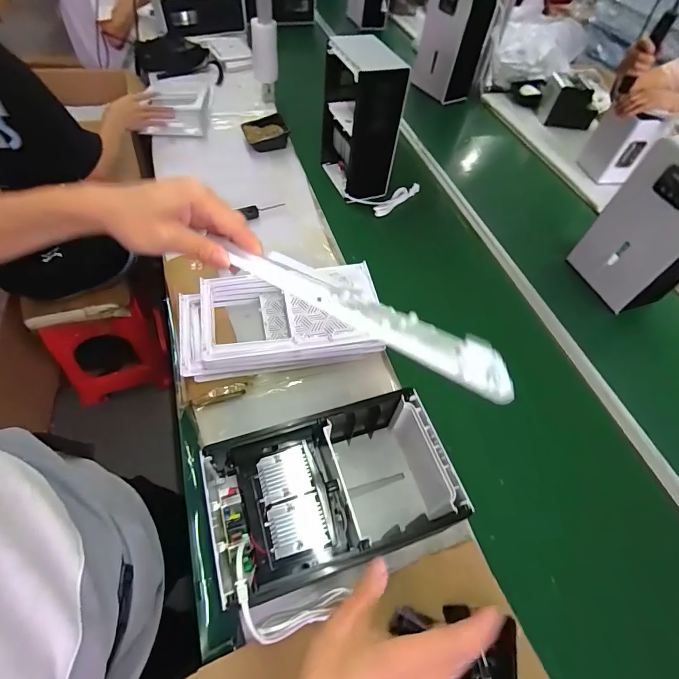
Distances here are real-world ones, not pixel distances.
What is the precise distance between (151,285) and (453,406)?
47.75 inches

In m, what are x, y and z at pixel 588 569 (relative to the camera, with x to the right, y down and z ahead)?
(0.510, 0.471, 0.798)

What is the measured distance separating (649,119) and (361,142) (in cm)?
87.0

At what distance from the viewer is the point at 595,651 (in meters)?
0.702

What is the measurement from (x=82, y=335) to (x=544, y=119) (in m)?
1.929

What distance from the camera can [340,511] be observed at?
604 mm

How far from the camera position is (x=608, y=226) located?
0.966m

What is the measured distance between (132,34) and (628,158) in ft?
6.201

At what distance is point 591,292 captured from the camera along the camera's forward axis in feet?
3.561

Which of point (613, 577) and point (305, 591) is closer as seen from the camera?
point (305, 591)

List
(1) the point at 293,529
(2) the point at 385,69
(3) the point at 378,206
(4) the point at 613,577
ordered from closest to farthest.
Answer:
(1) the point at 293,529 < (4) the point at 613,577 < (2) the point at 385,69 < (3) the point at 378,206

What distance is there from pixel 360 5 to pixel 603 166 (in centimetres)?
166.1

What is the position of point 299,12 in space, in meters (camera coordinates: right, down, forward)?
(-0.205, -1.673, 1.996)

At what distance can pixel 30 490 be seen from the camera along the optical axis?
26.0 centimetres

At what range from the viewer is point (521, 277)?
3.331ft

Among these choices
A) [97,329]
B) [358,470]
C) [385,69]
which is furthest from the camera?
[97,329]

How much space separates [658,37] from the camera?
1087 mm

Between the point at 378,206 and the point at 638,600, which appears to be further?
the point at 378,206

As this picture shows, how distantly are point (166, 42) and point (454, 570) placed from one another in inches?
79.55

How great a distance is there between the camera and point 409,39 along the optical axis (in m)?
2.023

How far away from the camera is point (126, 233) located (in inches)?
13.54

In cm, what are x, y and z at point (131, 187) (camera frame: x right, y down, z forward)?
(-17.8, -13.0, 33.4)

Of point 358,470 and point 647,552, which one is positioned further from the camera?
point 647,552
